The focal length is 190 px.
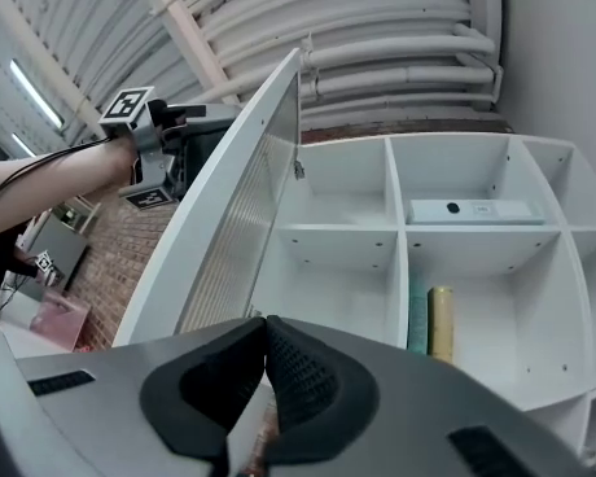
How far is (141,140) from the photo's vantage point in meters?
0.159

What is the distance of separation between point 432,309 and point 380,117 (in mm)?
1198

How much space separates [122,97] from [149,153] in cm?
10.7

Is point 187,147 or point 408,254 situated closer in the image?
point 187,147

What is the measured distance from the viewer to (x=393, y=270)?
44.5 cm

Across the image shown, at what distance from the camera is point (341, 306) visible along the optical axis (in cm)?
59.0

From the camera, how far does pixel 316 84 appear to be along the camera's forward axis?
0.956m

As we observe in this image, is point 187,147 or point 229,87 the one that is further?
point 229,87

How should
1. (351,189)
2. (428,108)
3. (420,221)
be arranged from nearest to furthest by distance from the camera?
(420,221) → (351,189) → (428,108)

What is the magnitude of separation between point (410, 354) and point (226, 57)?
6.335 ft

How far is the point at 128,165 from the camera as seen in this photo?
0.569 feet

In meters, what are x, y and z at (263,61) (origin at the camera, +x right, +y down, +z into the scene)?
(-0.216, -1.368, 1.156)

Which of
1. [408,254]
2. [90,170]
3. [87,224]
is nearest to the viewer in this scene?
[90,170]

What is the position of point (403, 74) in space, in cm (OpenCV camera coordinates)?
(60.2, -84.0, 79.9)

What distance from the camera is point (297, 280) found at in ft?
2.138

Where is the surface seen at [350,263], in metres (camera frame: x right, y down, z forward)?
(0.155, 0.075, 0.582)

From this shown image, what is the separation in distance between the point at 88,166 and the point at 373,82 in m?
1.261

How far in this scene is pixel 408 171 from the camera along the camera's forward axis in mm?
626

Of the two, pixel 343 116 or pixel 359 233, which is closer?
pixel 359 233

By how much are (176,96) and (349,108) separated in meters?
1.712

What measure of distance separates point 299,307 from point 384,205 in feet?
1.542

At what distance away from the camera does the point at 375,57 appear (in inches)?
30.17

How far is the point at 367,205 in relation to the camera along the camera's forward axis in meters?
0.739
